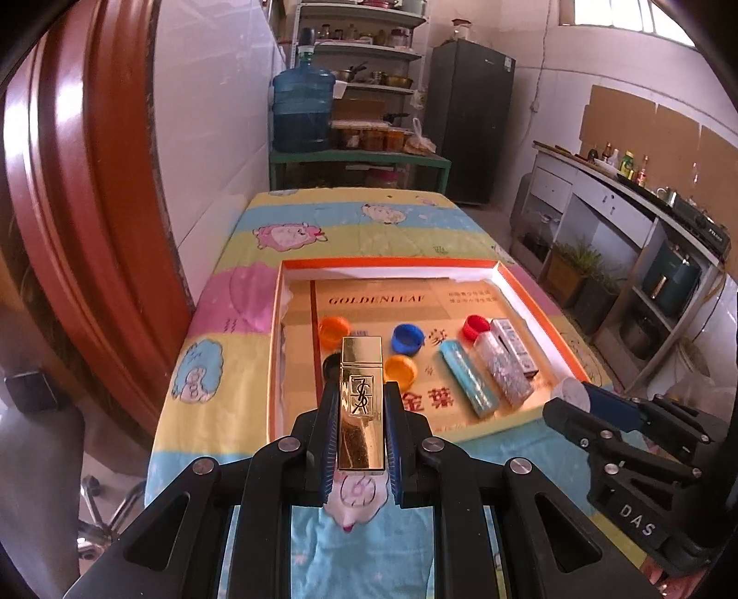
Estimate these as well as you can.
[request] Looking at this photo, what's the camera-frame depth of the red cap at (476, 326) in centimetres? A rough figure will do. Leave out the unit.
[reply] 30
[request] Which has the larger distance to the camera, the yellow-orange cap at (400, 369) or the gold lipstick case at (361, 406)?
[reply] yellow-orange cap
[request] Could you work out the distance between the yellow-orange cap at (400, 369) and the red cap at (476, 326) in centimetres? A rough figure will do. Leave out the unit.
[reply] 11
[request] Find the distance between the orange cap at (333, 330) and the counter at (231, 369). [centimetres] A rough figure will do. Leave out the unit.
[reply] 10
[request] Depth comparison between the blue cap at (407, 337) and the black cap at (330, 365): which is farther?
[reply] blue cap
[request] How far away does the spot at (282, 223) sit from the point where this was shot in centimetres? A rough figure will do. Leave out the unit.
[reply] 48
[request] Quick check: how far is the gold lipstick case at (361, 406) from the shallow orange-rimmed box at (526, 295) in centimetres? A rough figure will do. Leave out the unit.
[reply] 30
